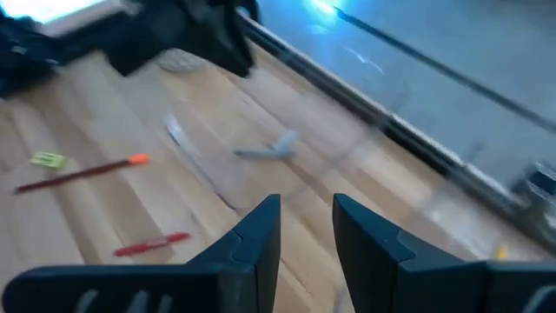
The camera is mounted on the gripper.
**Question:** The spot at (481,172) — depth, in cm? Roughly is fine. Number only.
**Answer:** 38

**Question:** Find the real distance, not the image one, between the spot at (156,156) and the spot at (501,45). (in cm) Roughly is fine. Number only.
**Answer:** 225

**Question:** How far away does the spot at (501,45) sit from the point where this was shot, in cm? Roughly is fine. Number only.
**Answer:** 182

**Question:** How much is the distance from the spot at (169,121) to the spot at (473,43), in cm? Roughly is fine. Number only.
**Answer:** 211

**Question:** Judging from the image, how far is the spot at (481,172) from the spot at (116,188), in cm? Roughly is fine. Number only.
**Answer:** 50

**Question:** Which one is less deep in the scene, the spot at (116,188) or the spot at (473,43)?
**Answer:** spot at (116,188)

